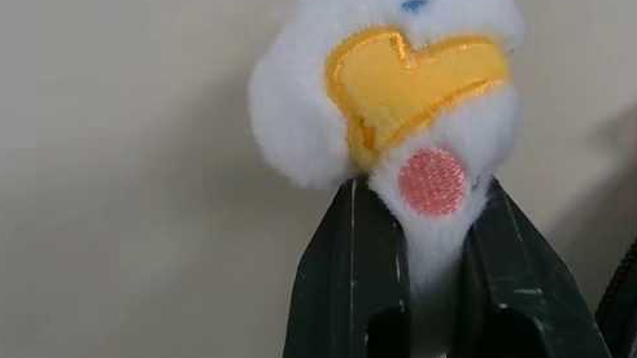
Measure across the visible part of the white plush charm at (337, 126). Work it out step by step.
True size ≈ 4.2 cm
Edges: (249, 98), (490, 175)
Size in the image = √((490 − 249)² + (175 − 98)²) = 253 px
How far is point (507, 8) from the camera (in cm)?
9.1
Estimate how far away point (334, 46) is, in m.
0.082
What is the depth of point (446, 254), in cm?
7.1
